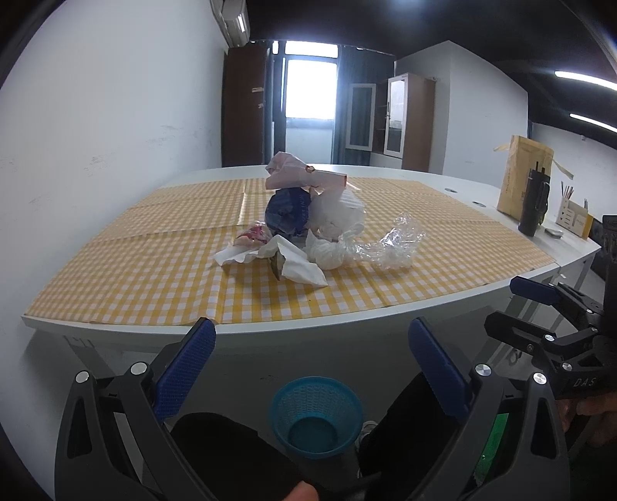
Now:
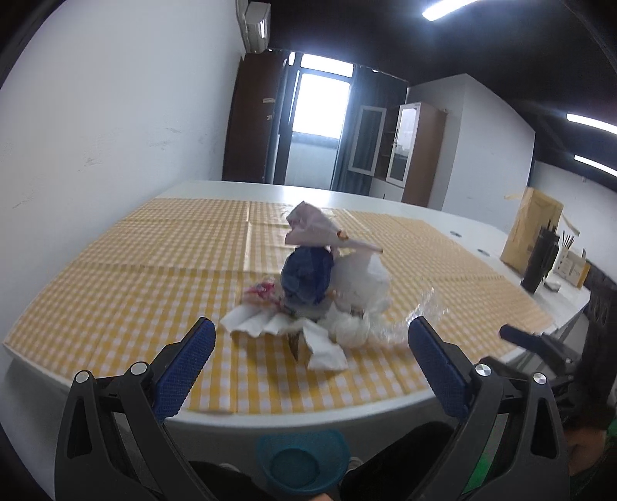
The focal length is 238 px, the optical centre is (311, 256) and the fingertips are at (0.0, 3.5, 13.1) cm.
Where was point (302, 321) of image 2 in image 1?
[276, 238]
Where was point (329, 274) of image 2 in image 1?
[307, 210]
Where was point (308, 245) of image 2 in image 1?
[285, 186]
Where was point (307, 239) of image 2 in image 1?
[282, 179]
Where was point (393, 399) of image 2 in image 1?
[372, 310]
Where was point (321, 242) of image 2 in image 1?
[294, 180]
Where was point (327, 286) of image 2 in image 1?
[306, 220]
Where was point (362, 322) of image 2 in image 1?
[338, 244]
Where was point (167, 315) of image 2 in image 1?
[169, 263]
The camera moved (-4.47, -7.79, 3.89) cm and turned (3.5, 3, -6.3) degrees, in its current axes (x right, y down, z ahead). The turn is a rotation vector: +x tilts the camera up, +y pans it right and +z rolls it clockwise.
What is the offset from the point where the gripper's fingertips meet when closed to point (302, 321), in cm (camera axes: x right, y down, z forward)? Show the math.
In image 1: (276, 238)
Lens distortion: small
Without the rotation = (276, 238) rotated by (-3.5, -3, 6.3) degrees = (265, 248)
Shift in y = 248 - 321 = -73 px
Pixels from centre = 248 - 256 = -8 px
Depth = (focal length * move down - pixels from centre * move ahead) / shift = (238 * (-7.79) - (-8) * 3.89) / (-73) = (-1854.02 - (-31.12)) / (-73) = -1822.9 / (-73) = 25.0 cm
Right of the camera ~ -1.0 cm
Down from the camera ~ 7.0 cm
From the fingertips = (right, down, depth) - fingertips = (-1.0, 7.0, 25.0) - (0.0, 3.5, 13.1) = (-1.0, 3.5, 11.9) cm
Would closing now pinch that exact spot? no
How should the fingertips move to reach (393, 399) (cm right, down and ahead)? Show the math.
In image 1: (372, 310)
Lens distortion: too large to triangulate
Estimated depth ~ 22.3 cm
Right of the camera ~ 9.4 cm
Down from the camera ~ 16.3 cm
From the fingertips = (right, down, depth) - fingertips = (9.4, 16.3, 22.3) - (0.0, 3.5, 13.1) = (9.4, 12.8, 9.2) cm
Would closing now pinch that exact spot? no
